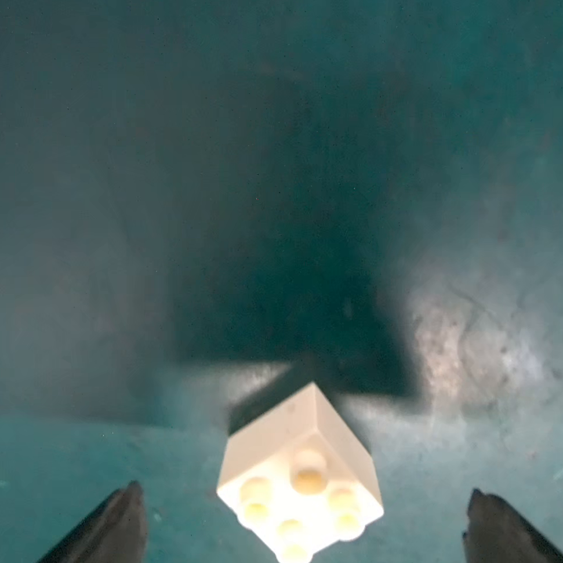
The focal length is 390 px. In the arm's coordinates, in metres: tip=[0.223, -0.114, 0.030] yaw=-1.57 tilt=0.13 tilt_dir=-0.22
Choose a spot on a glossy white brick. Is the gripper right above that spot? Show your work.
Glossy white brick: at (297, 471)
Going straight down, the gripper lands at: (307, 508)
Gap right in the picture ≈ -0.002 m
Gap up in the picture ≈ 0.011 m
Picture right, in the arm's axes = (cos(yaw), sin(yaw)) = (cos(-1.57), sin(-1.57)) = (0.001, -1.000)
Picture up, in the arm's axes = (-sin(yaw), cos(yaw)) = (1.000, 0.001)
Move = gap right × picture right + gap up × picture up = -0.002 × (0.001, -1.000) + 0.011 × (1.000, 0.001) = (0.011, 0.002) m
Goal = tip + move = (0.223, -0.114) + (0.011, 0.002) = (0.234, -0.112) m
Length of the move = √(0.011² + 0.002²) = 0.011 m
Lined up (within 0.02 m)? 0.011 < 0.02, so yes
